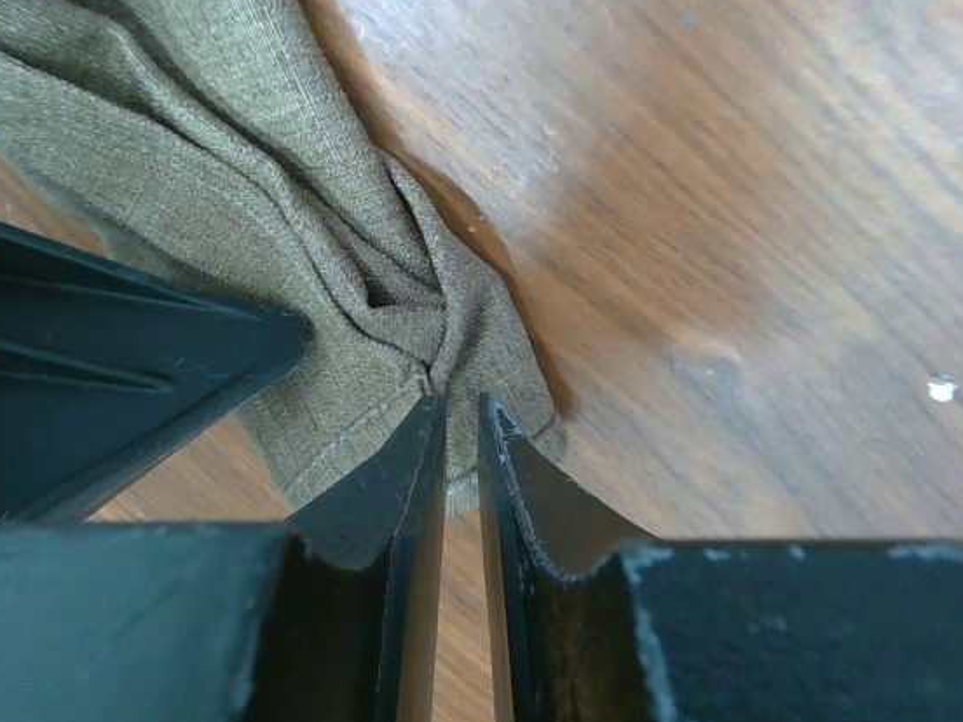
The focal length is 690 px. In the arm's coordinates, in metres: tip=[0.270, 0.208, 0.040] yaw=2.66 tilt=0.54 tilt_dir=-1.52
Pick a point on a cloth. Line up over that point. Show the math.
Cloth: pixel (124, 46)
Going straight down, the gripper lands at: (485, 365)
Error right in the image ≈ -0.080 m
Error up in the image ≈ 0.072 m
Image right, in the arm's axes = (cos(yaw), sin(yaw)) = (cos(2.66), sin(2.66)) = (-0.886, 0.463)
Image up, in the arm's axes = (-sin(yaw), cos(yaw)) = (-0.463, -0.886)
Move = error right × image right + error up × image up = -0.080 × (-0.886, 0.463) + 0.072 × (-0.463, -0.886) = (0.038, -0.101) m
New position = tip + move = (0.270, 0.208) + (0.038, -0.101) = (0.308, 0.107) m
Distance to move = √(0.038² + (-0.101)²) = 0.108 m
Lined up before the move (within 0.02 m)? 0.108 ≥ 0.02, so no
